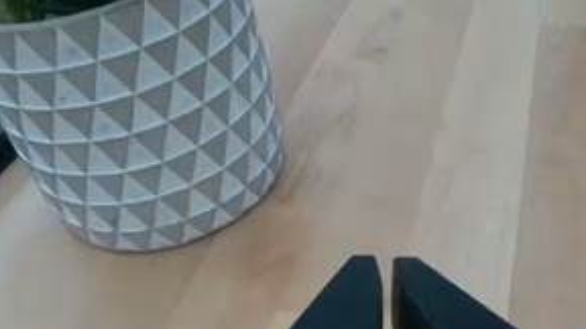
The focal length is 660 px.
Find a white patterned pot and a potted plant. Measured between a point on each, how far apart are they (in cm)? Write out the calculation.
White patterned pot: pixel (127, 88), depth: about 27.2 cm
Potted plant: pixel (100, 11), depth: about 25.1 cm
Offset in the image plane: about 2.7 cm
Depth offset = 27.2 - 25.1 = 2.1 cm
Total distance = sqrt(offset in the image plane^2 + depth offset^2) = sqrt(2.7^2 + 2.1^2) = 3.4 cm
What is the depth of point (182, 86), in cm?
28.3
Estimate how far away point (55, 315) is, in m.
0.31
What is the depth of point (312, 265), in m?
0.31
